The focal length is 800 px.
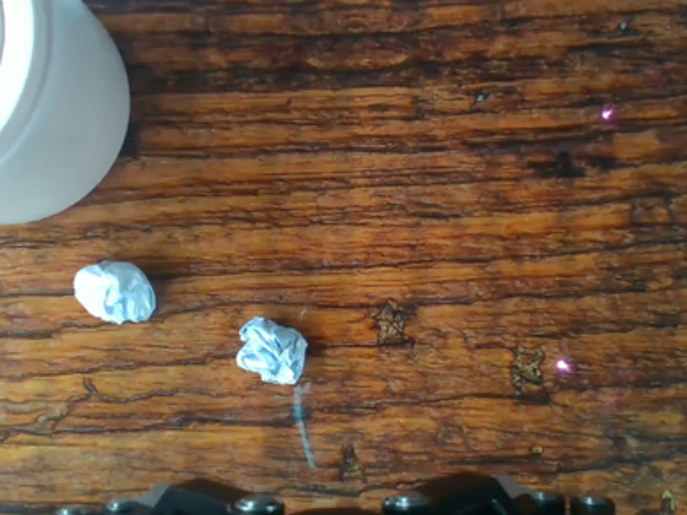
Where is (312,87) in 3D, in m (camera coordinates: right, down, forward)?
(-0.016, -0.089, 0.421)

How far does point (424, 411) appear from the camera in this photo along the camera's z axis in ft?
1.38

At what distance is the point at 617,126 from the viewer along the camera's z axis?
0.42 meters

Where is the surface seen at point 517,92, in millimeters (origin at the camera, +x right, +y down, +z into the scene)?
(92, -87, 422)

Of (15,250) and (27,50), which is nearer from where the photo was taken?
(27,50)

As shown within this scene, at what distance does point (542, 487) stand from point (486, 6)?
25.4 cm

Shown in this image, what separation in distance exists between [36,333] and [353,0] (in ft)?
0.79

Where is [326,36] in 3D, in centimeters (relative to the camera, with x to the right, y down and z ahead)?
(-0.9, -11.6, 42.1)

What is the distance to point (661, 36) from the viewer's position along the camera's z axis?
0.42m

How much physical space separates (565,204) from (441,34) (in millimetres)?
111

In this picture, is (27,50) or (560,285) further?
(560,285)

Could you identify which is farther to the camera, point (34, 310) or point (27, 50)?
point (34, 310)

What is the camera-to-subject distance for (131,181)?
420mm

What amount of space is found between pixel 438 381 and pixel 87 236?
0.20 metres

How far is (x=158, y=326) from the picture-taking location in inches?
16.47

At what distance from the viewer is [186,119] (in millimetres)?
420

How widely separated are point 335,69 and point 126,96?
0.11 meters

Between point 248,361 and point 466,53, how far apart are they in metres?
0.20

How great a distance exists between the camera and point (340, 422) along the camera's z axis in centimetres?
41.9

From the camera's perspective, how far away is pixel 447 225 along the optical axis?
421mm

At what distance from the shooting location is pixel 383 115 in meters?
0.42
